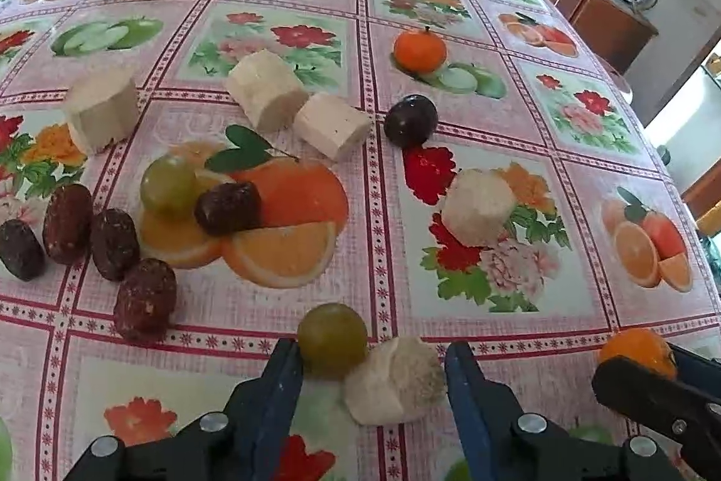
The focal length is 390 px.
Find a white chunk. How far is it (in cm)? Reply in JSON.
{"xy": [395, 388], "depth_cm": 10.6}
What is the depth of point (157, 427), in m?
0.100
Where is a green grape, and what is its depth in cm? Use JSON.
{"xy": [332, 340], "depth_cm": 11.3}
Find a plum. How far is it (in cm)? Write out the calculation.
Location: (410, 120)
Opposite edges: (393, 104), (428, 139)
Size in the image = √((428 - 393)² + (139 - 104)²) = 49 px
Actual size ≈ 2.4 cm
Depth = focal length · actual size / size in the image = 390 · 2.4 / 49 = 19.1 cm
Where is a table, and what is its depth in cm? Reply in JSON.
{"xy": [598, 264], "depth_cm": 18.5}
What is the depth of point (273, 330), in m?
0.128
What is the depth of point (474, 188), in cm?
15.9
